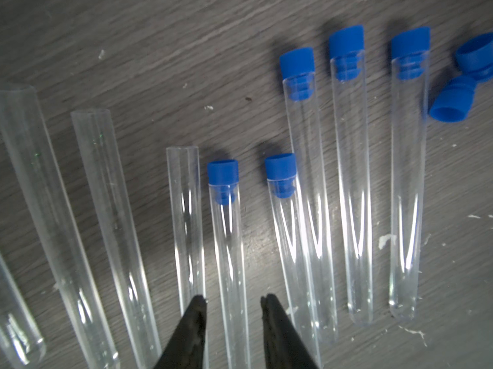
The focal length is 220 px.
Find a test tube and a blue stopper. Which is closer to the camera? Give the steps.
Test tube: at (14, 99), depth ≈ 10.0 cm
Blue stopper: at (450, 110), depth ≈ 12.2 cm
Compare the depths: 10.0 < 12.2
Closer: test tube
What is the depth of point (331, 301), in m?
0.142
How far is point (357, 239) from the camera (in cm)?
13.7
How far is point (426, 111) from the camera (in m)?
0.128
